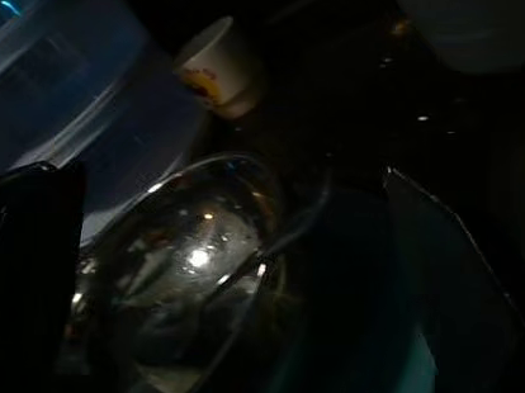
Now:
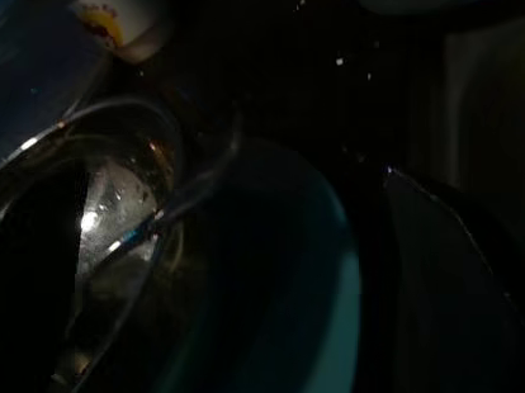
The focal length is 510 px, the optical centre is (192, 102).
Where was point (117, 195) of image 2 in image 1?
[223, 237]
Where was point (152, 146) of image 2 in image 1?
[255, 194]
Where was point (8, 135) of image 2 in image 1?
[122, 185]
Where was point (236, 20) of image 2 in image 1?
[325, 79]
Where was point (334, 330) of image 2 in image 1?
[417, 357]
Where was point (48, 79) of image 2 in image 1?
[156, 135]
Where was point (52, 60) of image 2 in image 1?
[160, 118]
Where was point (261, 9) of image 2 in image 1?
[349, 68]
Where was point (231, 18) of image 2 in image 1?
[321, 77]
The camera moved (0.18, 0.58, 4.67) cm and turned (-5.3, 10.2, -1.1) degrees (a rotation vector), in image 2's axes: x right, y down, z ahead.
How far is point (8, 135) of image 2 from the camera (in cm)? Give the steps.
Match in image 1: (122, 185)
Lens distortion: small
With the camera's turn undone = (122, 185) rotated by (5.3, -10.2, 1.1) degrees = (26, 137)
Shift in x = 26 - 8 = 18 px
Pixels from centre = 26 - 192 = -166 px
Depth = (focal length · move right - pixels from centre · move ahead) / shift = (510 · 0.18 - (-166) · 4.67) / 18 = (91.8 - (-775.22)) / 18 = 867.02 / 18 = 48.2 cm
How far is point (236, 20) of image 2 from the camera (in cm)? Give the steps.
Match in image 1: (325, 79)
Lens distortion: small
With the camera's turn undone = (325, 79) rotated by (5.3, -10.2, 1.1) degrees = (233, 34)
Shift in y = 34 - 20 = 14 px
Pixels from centre = 34 - 102 = -68 px
Depth = (focal length · move down - pixels from centre · move ahead) / shift = (510 · 0.58 - (-68) · 4.67) / 14 = (295.8 - (-317.56)) / 14 = 613.36 / 14 = 43.8 cm
